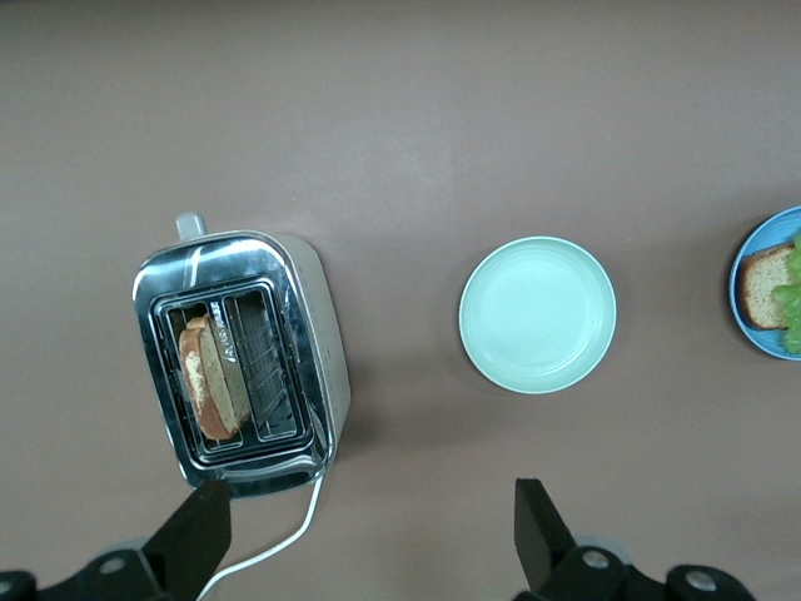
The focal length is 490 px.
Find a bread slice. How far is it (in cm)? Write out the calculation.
Pixel: (764, 269)
Edge pixels: (764, 329), (766, 249)
Size in the image = √((766 - 764)² + (329 - 249)²) = 80 px
Actual size ≈ 10.1 cm
Distance from the camera = focal length × actual size / size in the image = 490 × 10.1 / 80 = 61.9 cm
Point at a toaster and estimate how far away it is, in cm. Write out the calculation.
Pixel: (257, 284)
Edge pixels: (217, 235), (277, 490)
Size in the image = √((277 - 217)² + (490 - 235)²) = 262 px
Actual size ≈ 24.3 cm
Distance from the camera = focal length × actual size / size in the image = 490 × 24.3 / 262 = 45.4 cm
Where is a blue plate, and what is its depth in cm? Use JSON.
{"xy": [782, 226], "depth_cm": 60.5}
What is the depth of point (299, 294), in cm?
43.9
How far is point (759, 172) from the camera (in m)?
0.608
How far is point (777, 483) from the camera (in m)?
0.662
